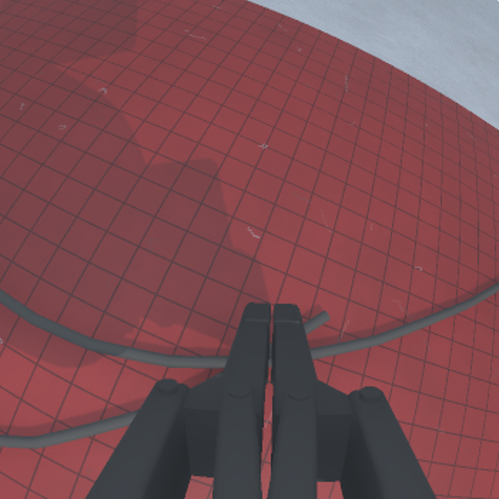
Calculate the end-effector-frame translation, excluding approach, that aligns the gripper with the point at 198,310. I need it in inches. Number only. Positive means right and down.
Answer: (-1.1, -0.2)
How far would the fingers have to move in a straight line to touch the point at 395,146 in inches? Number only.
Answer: 5.6
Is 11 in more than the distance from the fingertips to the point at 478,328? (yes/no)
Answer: yes
